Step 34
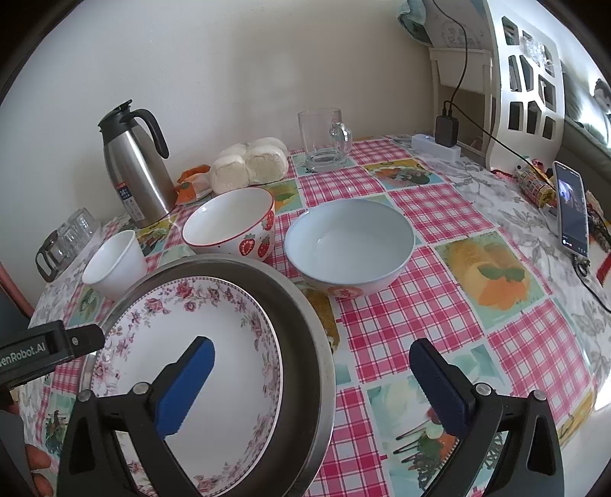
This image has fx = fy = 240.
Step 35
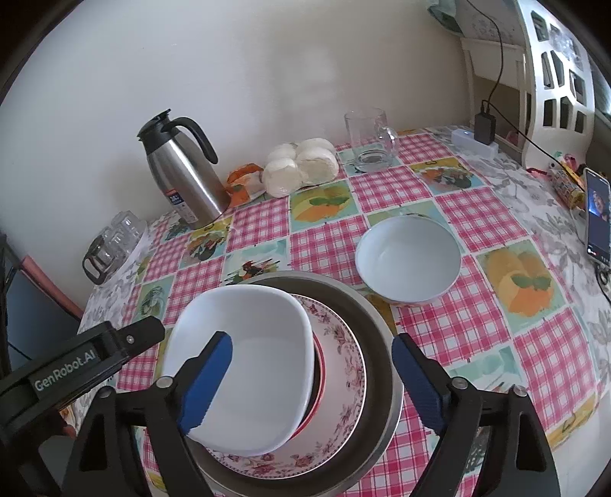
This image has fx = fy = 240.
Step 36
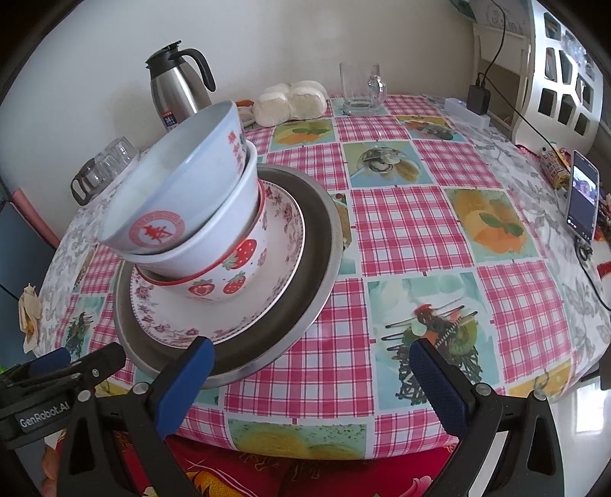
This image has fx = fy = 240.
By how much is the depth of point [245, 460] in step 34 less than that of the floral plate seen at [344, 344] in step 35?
10.2 centimeters
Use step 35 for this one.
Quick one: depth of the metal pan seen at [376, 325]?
18.7 centimeters
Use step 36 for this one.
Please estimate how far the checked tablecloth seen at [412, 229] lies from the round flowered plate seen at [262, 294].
17.2 centimeters
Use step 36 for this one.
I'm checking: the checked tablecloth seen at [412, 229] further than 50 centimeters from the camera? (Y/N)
N
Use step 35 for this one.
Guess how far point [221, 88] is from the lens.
42.2 centimeters
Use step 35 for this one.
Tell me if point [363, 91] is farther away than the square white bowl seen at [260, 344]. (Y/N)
Y
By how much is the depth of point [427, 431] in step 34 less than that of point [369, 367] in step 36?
4.9 centimeters
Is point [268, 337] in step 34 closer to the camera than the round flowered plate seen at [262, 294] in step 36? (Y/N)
Y
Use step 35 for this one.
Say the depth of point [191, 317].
15.8 centimeters
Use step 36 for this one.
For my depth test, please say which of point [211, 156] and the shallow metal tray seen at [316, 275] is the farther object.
the shallow metal tray seen at [316, 275]
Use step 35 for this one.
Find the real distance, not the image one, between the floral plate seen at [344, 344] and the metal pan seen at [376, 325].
3.4 centimeters
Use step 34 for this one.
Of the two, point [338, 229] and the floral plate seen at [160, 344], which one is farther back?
point [338, 229]
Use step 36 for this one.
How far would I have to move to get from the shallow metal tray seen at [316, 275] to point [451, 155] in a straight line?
32.6 centimeters
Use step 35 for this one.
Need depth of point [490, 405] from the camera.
5.2 centimeters
